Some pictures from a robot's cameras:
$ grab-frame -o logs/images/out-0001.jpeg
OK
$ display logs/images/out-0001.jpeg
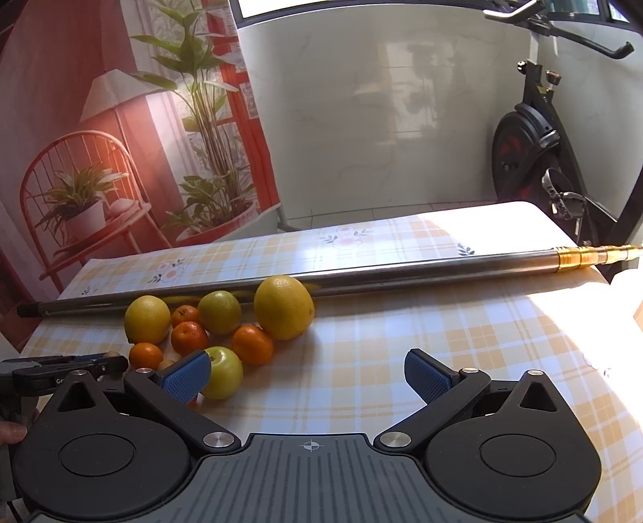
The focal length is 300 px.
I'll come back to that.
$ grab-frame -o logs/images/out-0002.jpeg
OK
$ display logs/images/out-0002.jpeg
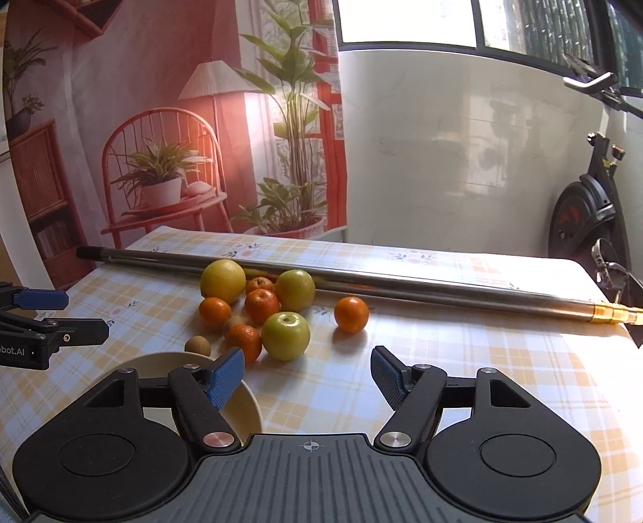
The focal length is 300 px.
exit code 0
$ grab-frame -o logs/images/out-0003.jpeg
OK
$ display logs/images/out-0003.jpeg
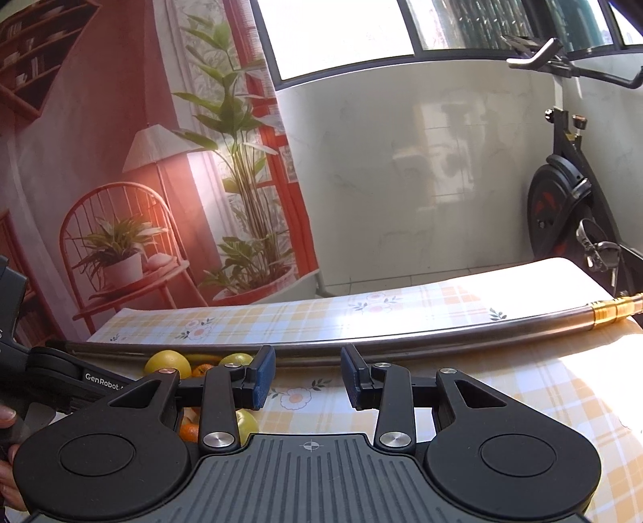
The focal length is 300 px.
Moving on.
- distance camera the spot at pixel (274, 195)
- about 107.6cm
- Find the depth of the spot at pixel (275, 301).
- about 116.9cm
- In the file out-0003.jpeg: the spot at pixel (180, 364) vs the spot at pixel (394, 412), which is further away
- the spot at pixel (180, 364)
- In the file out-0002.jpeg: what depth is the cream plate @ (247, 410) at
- about 21.6cm
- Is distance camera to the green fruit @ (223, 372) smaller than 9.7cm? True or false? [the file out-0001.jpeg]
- false
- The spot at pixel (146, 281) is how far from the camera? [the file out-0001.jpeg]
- about 43.4cm
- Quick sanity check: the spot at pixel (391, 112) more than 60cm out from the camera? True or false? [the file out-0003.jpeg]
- true
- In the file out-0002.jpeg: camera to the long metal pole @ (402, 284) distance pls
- about 33.7cm
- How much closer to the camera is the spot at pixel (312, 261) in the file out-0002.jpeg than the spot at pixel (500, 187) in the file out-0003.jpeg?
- 65.1cm
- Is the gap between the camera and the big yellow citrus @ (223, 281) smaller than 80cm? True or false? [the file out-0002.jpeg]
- true
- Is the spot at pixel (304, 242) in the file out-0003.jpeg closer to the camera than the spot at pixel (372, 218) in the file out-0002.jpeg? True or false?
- true
